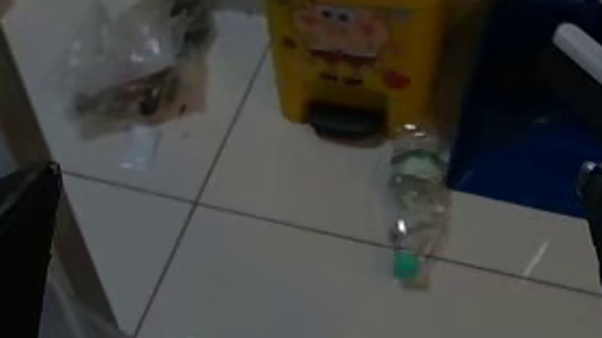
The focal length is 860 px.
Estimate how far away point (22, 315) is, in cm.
9.1
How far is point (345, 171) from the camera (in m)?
1.07
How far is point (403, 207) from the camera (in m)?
1.00
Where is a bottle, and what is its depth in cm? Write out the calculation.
Location: (420, 196)
Opposite edges: (420, 125), (420, 285)
Apparent span = 285 - 125 = 160 px
Actual span ≈ 19.9 cm
Distance = focal length × actual span / apparent span = 860 × 19.9 / 160 = 107.0 cm
